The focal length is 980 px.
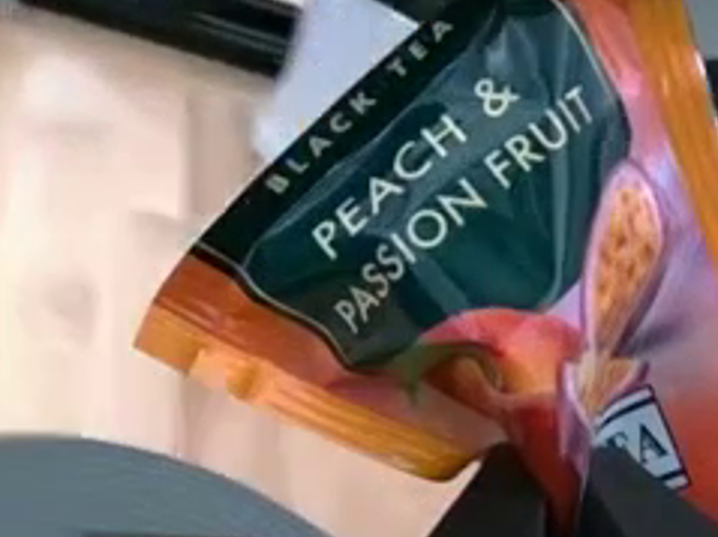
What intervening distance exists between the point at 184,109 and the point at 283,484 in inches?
10.84

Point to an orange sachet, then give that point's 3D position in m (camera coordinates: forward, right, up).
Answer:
(512, 232), at (0.093, 0.015, 0.003)

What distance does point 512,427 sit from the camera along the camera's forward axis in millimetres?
93

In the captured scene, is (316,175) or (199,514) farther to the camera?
(199,514)

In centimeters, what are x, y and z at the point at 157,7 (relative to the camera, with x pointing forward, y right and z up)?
(65.7, -12.7, 16.7)

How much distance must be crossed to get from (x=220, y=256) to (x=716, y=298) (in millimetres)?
51

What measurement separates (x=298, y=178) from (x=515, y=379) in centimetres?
2.9

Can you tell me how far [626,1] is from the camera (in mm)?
96

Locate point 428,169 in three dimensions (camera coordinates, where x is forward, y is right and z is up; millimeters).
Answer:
(95, 7, 9)

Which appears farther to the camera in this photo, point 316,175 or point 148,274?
point 148,274

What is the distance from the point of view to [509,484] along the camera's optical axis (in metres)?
0.09

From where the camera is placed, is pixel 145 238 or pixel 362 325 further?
pixel 145 238

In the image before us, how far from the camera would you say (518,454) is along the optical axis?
98 mm

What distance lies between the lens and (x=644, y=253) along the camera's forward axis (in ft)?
0.32

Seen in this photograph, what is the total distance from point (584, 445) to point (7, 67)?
22.04 inches

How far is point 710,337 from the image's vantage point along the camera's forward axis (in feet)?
0.33

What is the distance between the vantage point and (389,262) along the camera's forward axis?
3.74 inches

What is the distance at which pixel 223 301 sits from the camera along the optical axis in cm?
9.8
